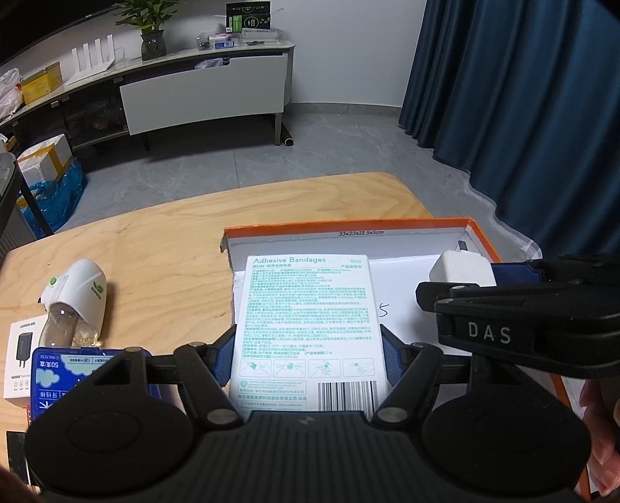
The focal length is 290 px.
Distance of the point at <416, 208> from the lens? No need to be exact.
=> About 34 cm from the camera.
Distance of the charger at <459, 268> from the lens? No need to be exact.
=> About 17 cm from the camera.
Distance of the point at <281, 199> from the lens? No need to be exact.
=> About 32 cm from the camera.
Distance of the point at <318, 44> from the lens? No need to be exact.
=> About 114 cm from the camera.
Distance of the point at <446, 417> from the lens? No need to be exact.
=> About 6 cm from the camera.
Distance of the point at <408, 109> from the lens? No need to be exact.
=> About 135 cm from the camera.
